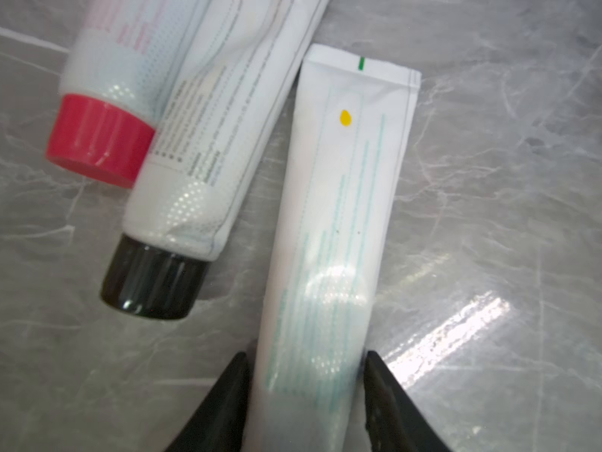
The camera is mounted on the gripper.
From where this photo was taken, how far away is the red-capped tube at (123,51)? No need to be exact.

Approximately 81 mm

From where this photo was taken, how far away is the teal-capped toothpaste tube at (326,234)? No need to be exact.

Approximately 88 mm

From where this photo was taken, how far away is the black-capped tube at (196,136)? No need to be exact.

Approximately 81 mm

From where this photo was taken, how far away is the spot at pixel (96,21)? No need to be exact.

Approximately 82 mm

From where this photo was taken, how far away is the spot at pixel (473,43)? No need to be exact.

Approximately 108 mm

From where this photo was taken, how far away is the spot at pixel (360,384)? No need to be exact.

Approximately 98 mm

